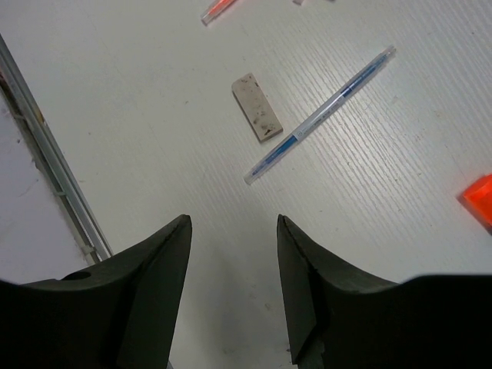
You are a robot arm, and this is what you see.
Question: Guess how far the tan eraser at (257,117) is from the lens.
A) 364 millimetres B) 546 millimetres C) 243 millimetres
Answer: C

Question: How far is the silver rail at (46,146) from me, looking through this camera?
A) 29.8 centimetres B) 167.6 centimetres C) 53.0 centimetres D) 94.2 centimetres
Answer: A

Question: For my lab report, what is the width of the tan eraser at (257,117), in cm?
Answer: 2.2 centimetres

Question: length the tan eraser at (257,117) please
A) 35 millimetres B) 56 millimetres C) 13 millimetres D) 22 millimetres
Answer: B

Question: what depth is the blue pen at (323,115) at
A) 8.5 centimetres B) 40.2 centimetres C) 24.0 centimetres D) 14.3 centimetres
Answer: C

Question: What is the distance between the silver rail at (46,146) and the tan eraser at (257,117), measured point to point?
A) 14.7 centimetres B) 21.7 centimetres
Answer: B

